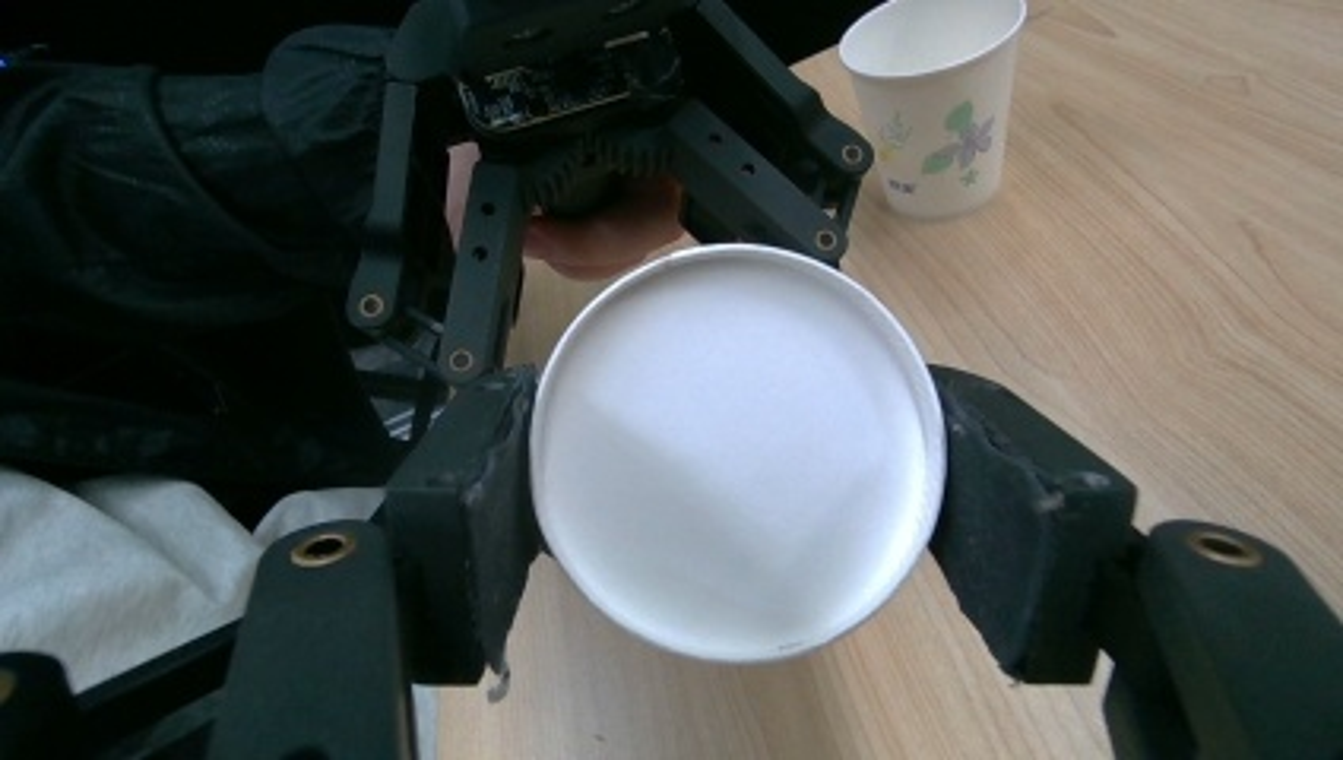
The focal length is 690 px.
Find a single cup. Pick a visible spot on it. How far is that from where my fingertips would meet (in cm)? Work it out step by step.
Where the fingertips would meet: pixel (724, 432), depth ≈ 11.2 cm
Single cup: pixel (932, 96), depth ≈ 27.0 cm
Ahead = object depth - fingertip depth = 27.0 - 11.2 = 15.8 cm
Right of the fingertips ≈ 9.5 cm
Down from the fingertips ≈ -12.1 cm
Total distance = sqrt(ahead^2 + right^2 + down^2) = sqrt(15.8^2 + 9.5^2 + (-12.1)^2) = 22.1 cm
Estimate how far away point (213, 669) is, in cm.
6.5
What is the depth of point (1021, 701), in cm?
18.9
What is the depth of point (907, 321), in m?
0.289
